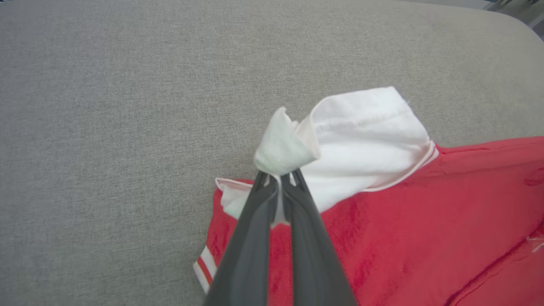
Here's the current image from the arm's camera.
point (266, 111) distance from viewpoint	199mm.
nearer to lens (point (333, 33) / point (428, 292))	Point (428, 292).
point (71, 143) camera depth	162mm.
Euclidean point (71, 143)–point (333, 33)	293mm.
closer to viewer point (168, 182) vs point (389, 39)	Point (168, 182).
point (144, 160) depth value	167mm.
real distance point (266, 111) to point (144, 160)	113mm.
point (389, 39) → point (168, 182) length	314mm.
